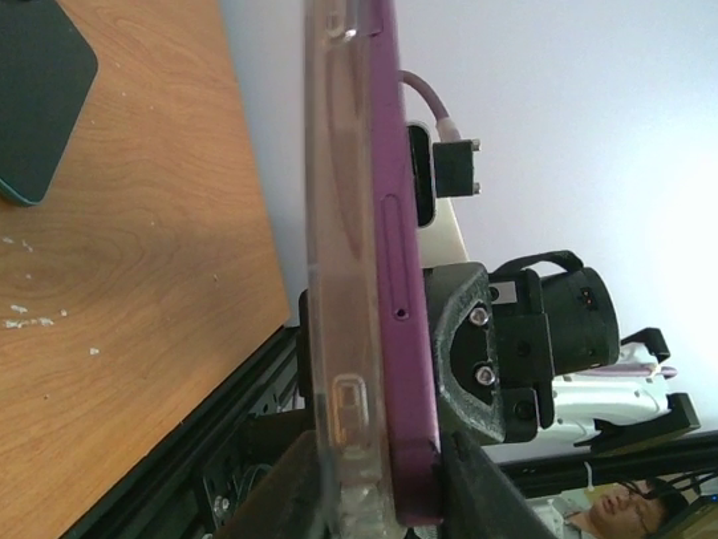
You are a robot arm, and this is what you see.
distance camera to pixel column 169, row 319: 41.3cm
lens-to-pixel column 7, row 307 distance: 26.1cm
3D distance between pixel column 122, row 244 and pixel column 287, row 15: 50.8cm
